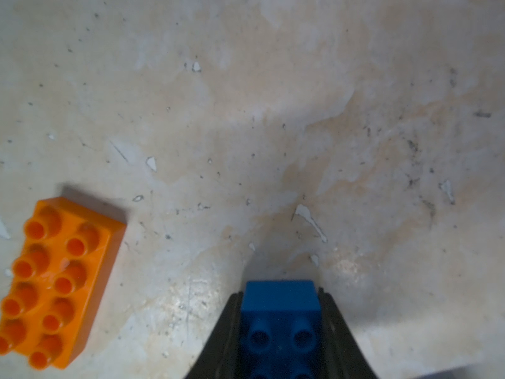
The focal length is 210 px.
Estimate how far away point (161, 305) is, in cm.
10.0
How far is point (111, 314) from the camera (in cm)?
10.1
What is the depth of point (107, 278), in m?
0.096
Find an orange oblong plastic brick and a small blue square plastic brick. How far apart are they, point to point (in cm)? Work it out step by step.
Orange oblong plastic brick: at (62, 269), depth ≈ 8.9 cm
Small blue square plastic brick: at (280, 319), depth ≈ 7.4 cm
Gap in the image plane ≈ 9.1 cm
Depth gap = 8.9 - 7.4 = 1.5 cm
Total distance = sqrt(gap in the image plane^2 + depth gap^2) = sqrt(9.1^2 + 1.5^2) = 9.2 cm
